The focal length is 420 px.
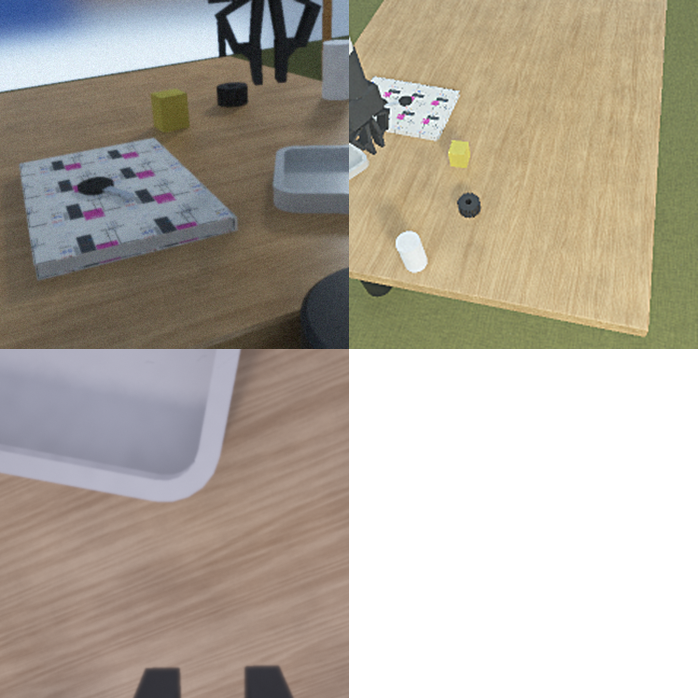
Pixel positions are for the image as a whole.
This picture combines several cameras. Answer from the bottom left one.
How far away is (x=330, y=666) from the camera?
0.506ft

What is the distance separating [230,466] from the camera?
139 millimetres

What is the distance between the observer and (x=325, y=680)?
0.156m

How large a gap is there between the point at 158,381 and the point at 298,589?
85 millimetres

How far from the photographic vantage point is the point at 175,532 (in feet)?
0.480

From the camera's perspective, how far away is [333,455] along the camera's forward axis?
0.134 metres

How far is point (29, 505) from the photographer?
0.487ft

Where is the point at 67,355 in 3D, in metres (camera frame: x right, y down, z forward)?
(-0.032, -0.051, 0.132)

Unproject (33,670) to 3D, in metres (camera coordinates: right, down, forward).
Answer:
(-0.053, 0.056, 0.165)

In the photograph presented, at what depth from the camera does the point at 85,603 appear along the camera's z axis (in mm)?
156

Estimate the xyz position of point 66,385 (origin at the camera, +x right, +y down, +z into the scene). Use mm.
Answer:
(-33, -43, 134)

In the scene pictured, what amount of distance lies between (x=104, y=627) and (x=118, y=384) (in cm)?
8.6

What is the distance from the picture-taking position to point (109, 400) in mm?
134

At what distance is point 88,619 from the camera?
158 millimetres
